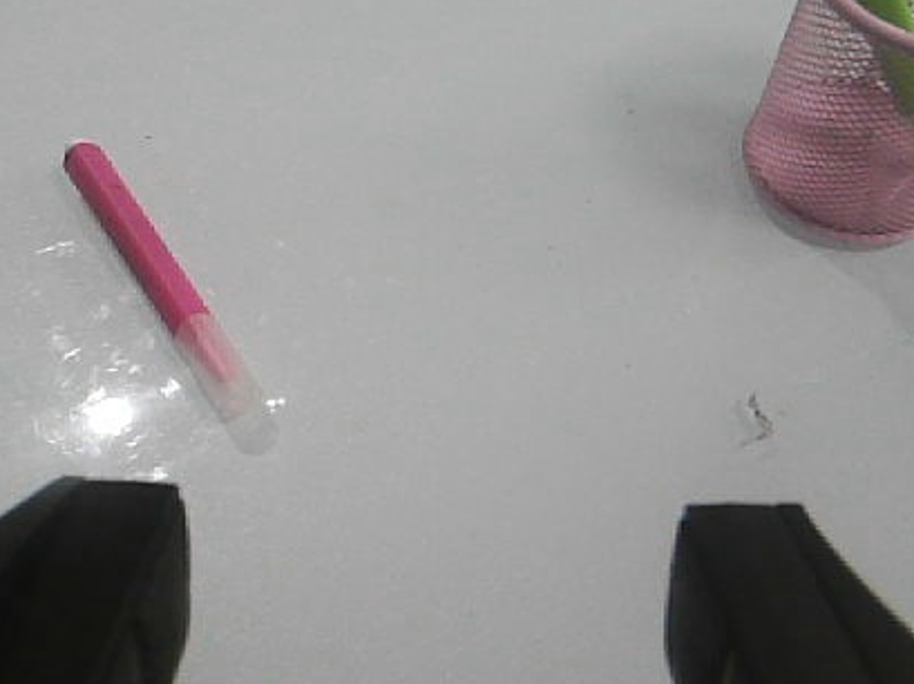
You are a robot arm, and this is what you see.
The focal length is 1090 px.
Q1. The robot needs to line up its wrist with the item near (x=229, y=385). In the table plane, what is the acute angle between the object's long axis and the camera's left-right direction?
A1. 55°

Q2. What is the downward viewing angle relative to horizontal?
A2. 59°

